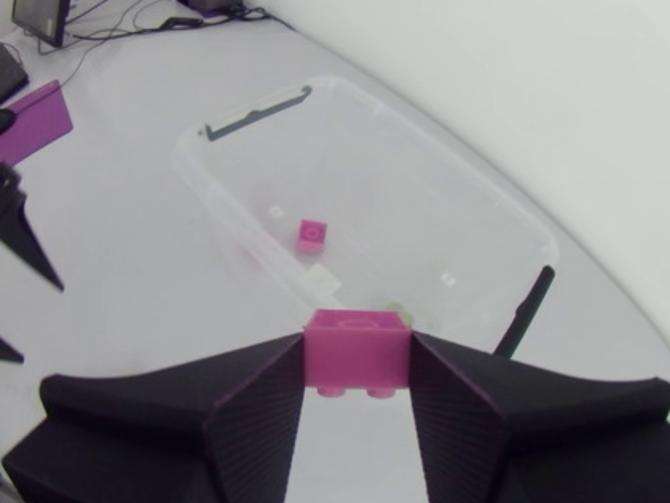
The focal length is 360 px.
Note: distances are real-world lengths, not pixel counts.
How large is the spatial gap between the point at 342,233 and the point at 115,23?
3.025ft

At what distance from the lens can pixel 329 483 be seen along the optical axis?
290 millimetres

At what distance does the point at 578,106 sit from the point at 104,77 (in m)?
0.867

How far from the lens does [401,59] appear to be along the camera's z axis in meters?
0.623

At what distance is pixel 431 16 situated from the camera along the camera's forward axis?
0.524m

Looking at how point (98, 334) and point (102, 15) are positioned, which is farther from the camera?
point (102, 15)

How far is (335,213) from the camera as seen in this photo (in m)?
0.442

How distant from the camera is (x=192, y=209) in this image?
0.433 metres

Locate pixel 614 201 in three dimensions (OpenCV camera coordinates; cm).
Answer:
(44.3, -7.8, 44.8)

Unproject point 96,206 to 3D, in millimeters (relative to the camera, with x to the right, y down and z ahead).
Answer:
(-322, -58, 410)

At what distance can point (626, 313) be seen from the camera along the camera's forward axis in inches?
18.10

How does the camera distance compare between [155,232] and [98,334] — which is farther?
[155,232]

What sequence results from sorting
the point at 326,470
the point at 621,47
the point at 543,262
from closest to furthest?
1. the point at 543,262
2. the point at 326,470
3. the point at 621,47

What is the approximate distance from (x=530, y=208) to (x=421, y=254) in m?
0.302

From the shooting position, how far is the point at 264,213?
1.424 feet

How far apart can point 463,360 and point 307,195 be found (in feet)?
1.310

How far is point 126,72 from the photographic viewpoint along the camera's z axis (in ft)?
1.931

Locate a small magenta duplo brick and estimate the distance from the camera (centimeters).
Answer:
(351,348), 9.4 centimeters
